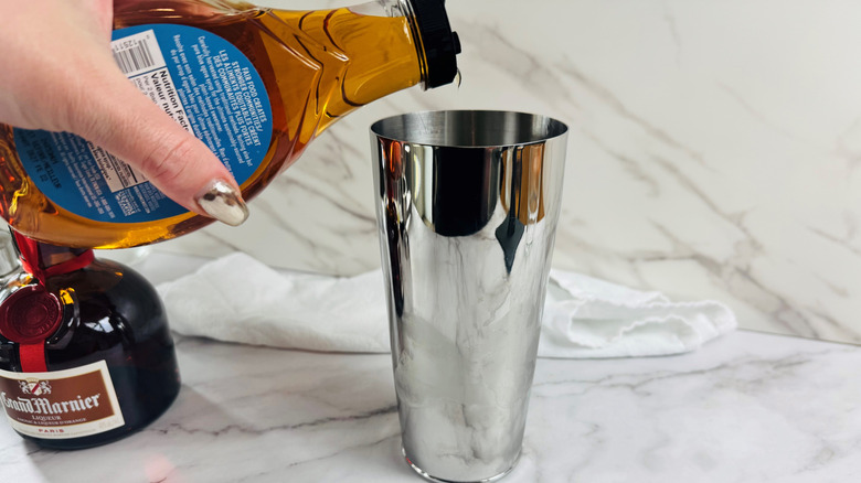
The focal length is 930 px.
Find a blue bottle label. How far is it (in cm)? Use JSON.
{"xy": [184, 97], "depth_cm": 36.3}
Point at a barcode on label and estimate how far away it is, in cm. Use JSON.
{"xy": [137, 53], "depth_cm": 35.8}
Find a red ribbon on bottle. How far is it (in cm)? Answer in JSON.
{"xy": [36, 263], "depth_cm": 43.6}
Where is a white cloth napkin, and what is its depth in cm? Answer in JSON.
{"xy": [365, 319], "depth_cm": 54.9}
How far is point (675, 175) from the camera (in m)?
0.528
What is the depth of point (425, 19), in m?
0.372
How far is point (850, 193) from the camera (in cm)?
50.1
